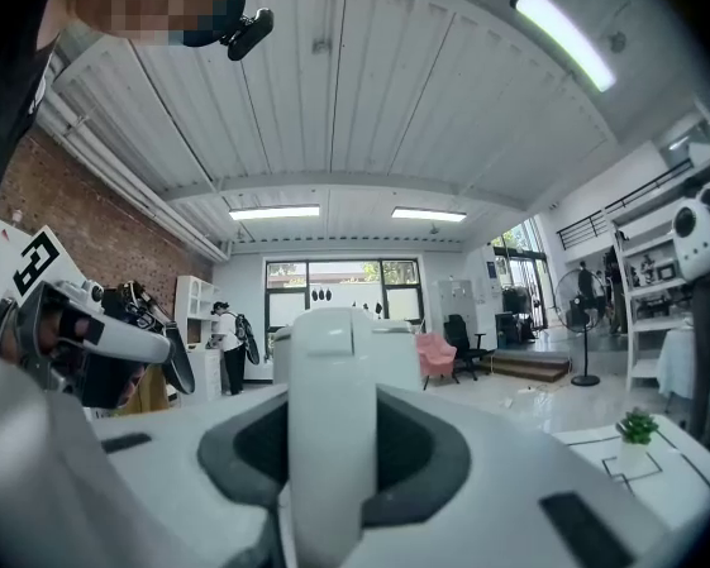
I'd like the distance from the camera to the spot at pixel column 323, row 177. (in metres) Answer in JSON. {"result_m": 2.11}
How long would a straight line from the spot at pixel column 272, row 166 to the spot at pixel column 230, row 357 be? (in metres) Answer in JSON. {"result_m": 2.96}
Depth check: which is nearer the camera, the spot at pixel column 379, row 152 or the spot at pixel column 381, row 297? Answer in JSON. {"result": "spot at pixel column 379, row 152"}
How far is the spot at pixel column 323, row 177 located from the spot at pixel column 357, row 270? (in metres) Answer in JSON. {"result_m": 2.39}
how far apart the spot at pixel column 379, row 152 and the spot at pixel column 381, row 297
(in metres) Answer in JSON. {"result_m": 2.91}
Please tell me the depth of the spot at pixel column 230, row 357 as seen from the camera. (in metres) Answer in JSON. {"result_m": 2.71}
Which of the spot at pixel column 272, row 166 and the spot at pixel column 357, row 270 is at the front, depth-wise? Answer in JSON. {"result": "spot at pixel column 272, row 166"}
